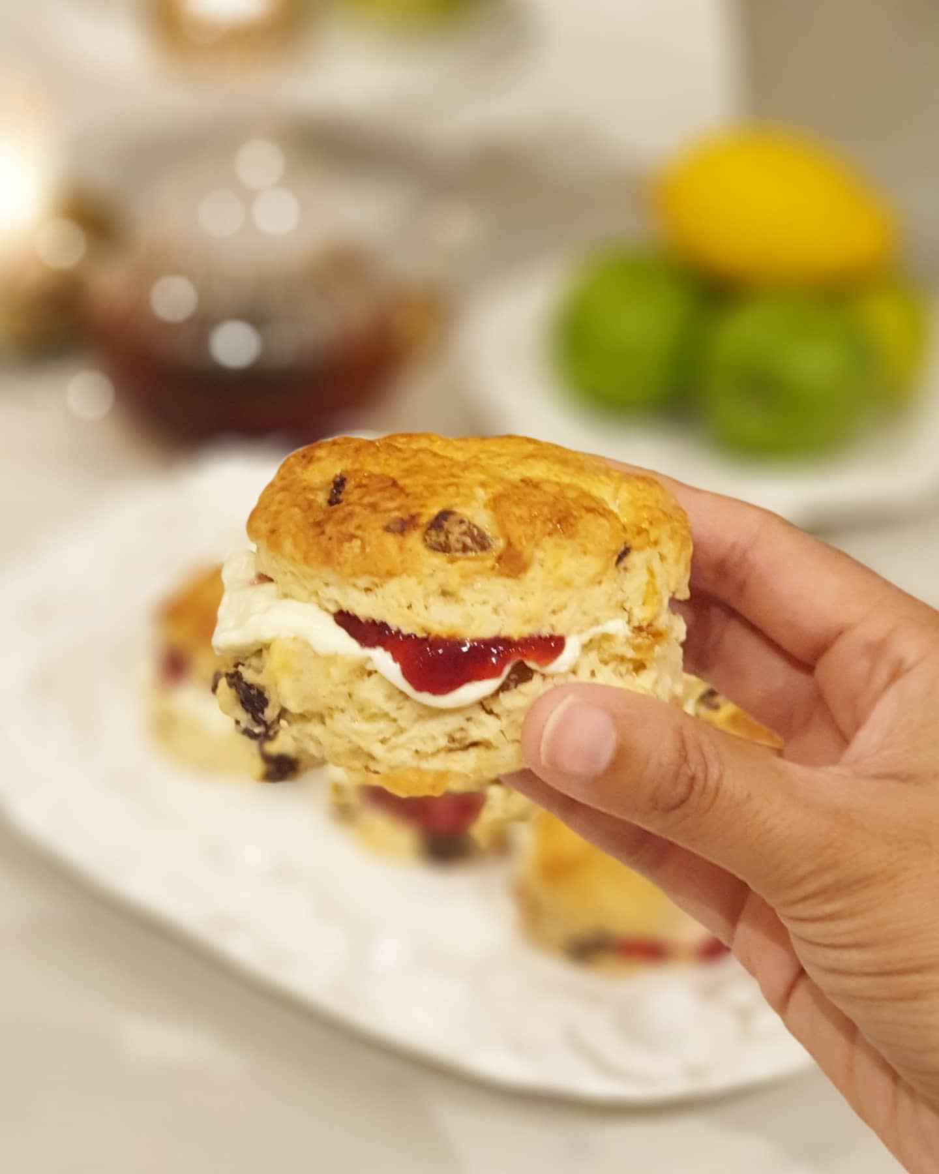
<question>Next: the surface at column 302, row 729 or the yellow lemon, which is closer to the camera? Answer in a sentence.</question>
<answer>Of the two, the surface at column 302, row 729 and the yellow lemon, the one nearest the camera is the surface at column 302, row 729.</answer>
<question>Measure how far the surface at column 278, row 539 and the green lime at column 786, row 375 are from each other. Give it in mm. Answer in a sentence.</question>
<answer>distance from the surface at column 278, row 539 to the green lime at column 786, row 375 is roughly 283 mm</answer>
<question>Relative to the camera, is the green lime at column 786, row 375 nearer than the surface at column 278, row 539? (yes/no)</question>
<answer>No.</answer>
<question>Need depth of the surface at column 893, row 105 from the camera. Give it in mm. Answer in a sentence.</question>
<answer>The camera is separated from the surface at column 893, row 105 by 787 mm.</answer>
<question>Guess how far the surface at column 10, row 355 is from the lens. Give it in mm. Answer in a sentence.</question>
<answer>Measured from the camera, the surface at column 10, row 355 is 757 mm away.</answer>
<question>What distance is there between the yellow lemon at column 773, row 210 and the surface at column 302, row 729 in mm? Answer in a sentence.</question>
<answer>A string stretched from the yellow lemon at column 773, row 210 to the surface at column 302, row 729 would measure 338 mm.</answer>
<question>Length of the straight line joining the surface at column 893, row 105 and the surface at column 10, row 355 in mm? Answer in a sentence.</question>
<answer>Measured point to point, the surface at column 893, row 105 and the surface at column 10, row 355 are 365 mm apart.</answer>
